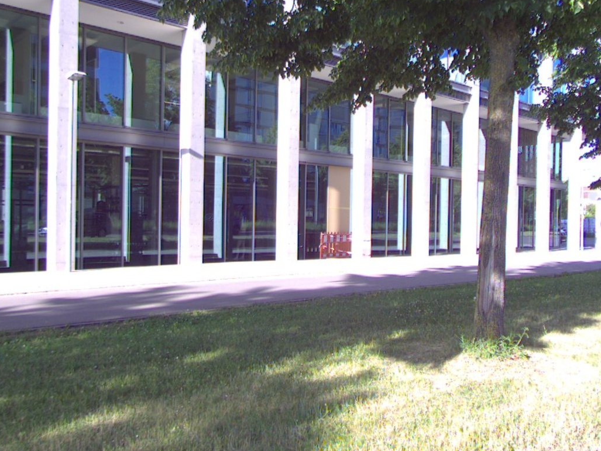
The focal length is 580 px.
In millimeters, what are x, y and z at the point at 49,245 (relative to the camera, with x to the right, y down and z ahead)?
(-6123, 466, 13849)

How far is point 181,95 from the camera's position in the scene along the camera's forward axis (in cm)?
1629

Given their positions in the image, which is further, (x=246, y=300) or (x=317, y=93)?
(x=246, y=300)

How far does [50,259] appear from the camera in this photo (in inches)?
544

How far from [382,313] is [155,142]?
1079 cm

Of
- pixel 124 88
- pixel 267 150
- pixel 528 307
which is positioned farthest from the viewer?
pixel 267 150

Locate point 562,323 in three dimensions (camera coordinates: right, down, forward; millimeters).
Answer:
(3718, 1334, 8519)

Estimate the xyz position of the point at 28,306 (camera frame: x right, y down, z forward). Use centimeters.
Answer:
(-429, 123, 894)

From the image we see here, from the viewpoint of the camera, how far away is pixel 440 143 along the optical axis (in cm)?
2807

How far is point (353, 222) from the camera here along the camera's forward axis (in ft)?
70.8

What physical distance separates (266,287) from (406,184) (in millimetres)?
18201

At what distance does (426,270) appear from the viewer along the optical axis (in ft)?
55.8

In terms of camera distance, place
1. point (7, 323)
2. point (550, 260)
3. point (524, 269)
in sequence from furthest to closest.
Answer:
point (550, 260)
point (524, 269)
point (7, 323)

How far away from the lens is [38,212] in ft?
49.7

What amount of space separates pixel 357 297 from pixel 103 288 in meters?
4.85

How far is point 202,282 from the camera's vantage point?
12.5 m

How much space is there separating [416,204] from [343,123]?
4821mm

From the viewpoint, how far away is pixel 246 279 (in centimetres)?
1320

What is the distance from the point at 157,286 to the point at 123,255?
25.6 feet

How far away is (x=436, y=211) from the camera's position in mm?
27853

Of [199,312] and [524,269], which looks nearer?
[199,312]

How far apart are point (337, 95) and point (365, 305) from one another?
342 centimetres
